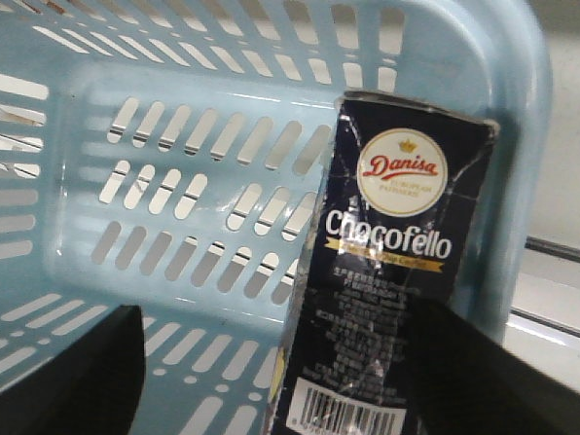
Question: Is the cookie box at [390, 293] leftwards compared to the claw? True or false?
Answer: false

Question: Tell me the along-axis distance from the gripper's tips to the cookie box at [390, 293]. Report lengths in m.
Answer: Something like 0.006 m.

